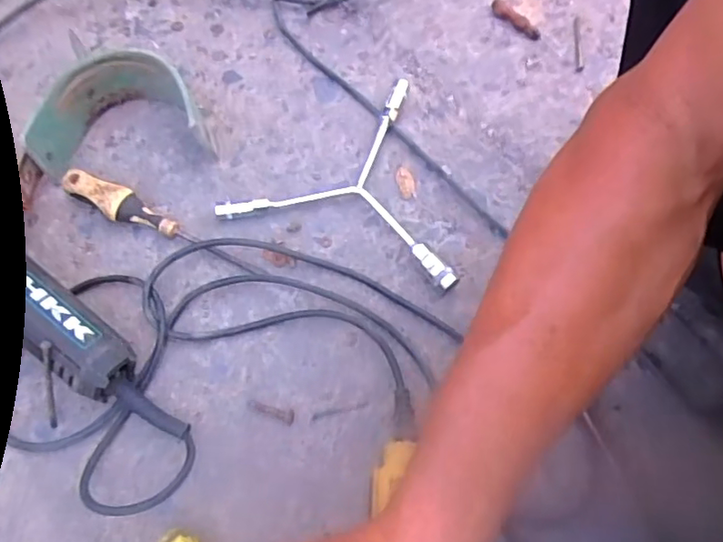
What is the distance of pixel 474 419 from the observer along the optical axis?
26.8cm

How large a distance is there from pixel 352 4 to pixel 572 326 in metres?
0.560

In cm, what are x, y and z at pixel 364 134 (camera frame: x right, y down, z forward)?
(0.3, -14.0, 61.4)

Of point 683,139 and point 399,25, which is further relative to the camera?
point 399,25

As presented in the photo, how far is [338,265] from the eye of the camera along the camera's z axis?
1.819 ft

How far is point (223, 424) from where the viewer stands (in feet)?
1.598

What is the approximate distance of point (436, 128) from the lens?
0.633m

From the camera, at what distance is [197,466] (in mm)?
476

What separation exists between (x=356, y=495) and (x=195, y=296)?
217 mm

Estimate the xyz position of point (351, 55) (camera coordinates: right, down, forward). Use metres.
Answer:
(-0.011, -0.241, 0.671)

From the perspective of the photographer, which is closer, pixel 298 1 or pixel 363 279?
pixel 363 279

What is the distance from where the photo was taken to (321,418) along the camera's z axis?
0.495 m

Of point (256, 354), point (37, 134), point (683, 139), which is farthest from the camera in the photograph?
point (37, 134)

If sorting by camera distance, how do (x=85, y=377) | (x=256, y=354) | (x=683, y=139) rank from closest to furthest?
1. (x=683, y=139)
2. (x=85, y=377)
3. (x=256, y=354)

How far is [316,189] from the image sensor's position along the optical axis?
1.930 feet

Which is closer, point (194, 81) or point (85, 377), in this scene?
point (85, 377)

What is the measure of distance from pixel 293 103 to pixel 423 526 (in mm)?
497

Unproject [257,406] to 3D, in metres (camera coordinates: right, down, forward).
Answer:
(-0.086, 0.112, 0.495)

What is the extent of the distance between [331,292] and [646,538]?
0.319m

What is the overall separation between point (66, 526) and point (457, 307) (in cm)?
36.2

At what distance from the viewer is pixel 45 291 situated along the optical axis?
0.471 metres

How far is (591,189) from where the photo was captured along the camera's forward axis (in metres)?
0.282

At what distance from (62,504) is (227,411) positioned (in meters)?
0.143
